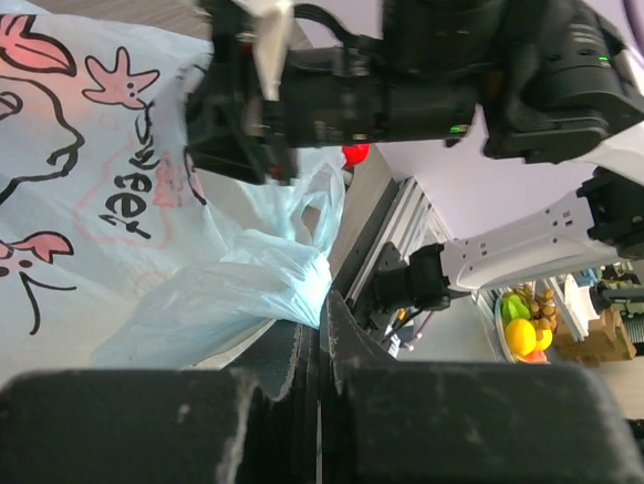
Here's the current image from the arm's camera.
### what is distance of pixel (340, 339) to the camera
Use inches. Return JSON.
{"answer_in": 3.8}

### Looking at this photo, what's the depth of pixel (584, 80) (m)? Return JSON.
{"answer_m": 0.224}

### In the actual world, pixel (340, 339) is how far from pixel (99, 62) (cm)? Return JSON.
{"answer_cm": 36.6}

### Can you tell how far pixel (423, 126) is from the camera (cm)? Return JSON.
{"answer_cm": 24.7}

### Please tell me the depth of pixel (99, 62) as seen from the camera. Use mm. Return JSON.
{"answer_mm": 359}

